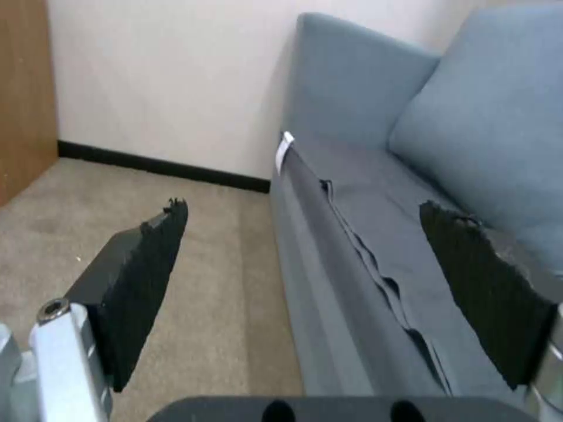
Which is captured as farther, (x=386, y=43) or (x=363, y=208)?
(x=386, y=43)

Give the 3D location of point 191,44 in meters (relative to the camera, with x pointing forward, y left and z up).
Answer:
(1.049, 0.335, 0.465)

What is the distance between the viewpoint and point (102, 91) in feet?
3.432

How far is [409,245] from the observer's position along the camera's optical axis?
475 millimetres

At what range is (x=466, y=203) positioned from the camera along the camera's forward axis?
2.402 ft

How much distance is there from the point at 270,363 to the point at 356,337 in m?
0.318

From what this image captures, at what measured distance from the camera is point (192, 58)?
1.065m

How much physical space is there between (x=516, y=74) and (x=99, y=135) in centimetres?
134.2

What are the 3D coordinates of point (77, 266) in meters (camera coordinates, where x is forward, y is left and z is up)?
(0.715, 0.518, -0.104)

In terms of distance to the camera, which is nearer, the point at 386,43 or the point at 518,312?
the point at 518,312

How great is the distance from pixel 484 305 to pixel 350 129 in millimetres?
1020

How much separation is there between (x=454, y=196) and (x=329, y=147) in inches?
14.11

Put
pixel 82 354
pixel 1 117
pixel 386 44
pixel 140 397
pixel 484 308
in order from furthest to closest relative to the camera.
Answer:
1. pixel 386 44
2. pixel 1 117
3. pixel 140 397
4. pixel 484 308
5. pixel 82 354

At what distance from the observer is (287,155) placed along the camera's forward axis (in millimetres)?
830

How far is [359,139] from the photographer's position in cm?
106.7

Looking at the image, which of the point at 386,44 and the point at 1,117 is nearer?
the point at 1,117

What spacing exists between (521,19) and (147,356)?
111.9 centimetres

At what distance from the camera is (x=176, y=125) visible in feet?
3.704

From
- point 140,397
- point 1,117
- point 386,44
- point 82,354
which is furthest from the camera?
point 386,44

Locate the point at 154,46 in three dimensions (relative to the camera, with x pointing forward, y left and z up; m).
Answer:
(1.030, 0.464, 0.451)

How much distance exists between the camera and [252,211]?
1139mm

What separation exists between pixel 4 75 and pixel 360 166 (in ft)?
3.280

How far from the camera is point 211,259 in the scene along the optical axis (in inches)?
34.14
